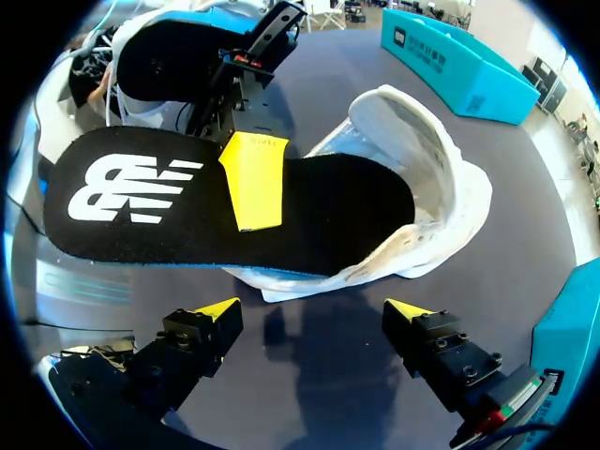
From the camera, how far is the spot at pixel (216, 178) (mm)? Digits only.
72
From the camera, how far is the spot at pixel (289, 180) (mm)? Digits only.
93
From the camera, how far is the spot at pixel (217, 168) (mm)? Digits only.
73
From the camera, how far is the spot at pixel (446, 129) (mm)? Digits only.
245
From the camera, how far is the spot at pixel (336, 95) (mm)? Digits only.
286
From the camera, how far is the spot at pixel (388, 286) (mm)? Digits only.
189
